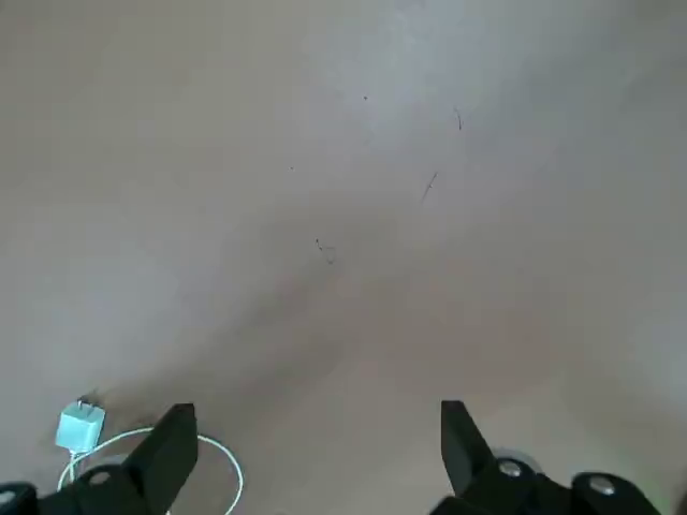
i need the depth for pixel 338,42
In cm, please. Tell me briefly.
40.4 cm from the camera.

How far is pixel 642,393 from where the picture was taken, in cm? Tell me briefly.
It's 48.9 cm away.

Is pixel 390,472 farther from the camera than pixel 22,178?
yes

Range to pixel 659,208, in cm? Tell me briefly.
43.9 cm, roughly.

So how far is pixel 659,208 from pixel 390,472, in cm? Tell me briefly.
About 43.1 cm, straight-line.

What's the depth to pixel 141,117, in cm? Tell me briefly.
I'd say 42.2 cm.

